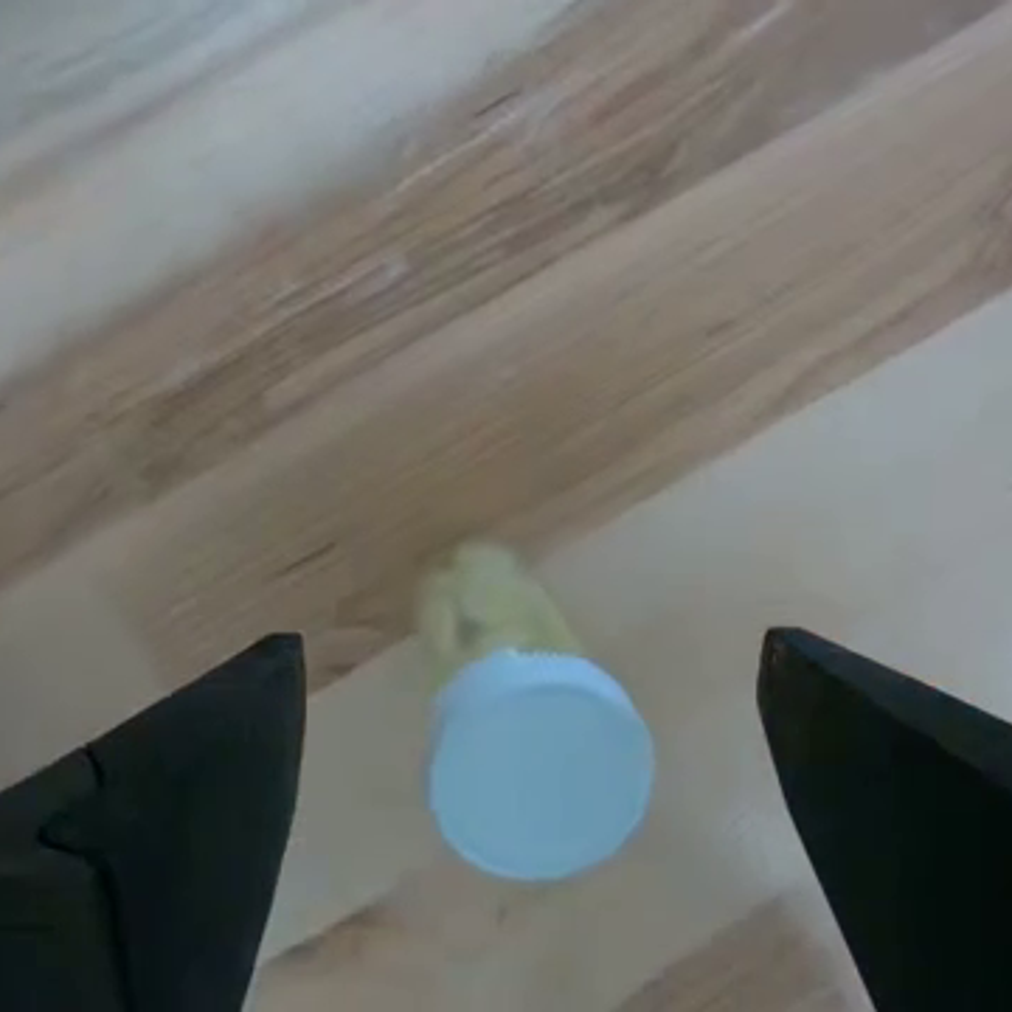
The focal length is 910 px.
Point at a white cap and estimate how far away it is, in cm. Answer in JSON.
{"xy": [538, 729], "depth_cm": 10.4}
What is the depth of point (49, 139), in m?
0.134
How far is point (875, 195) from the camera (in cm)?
15.1
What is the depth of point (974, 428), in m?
0.165
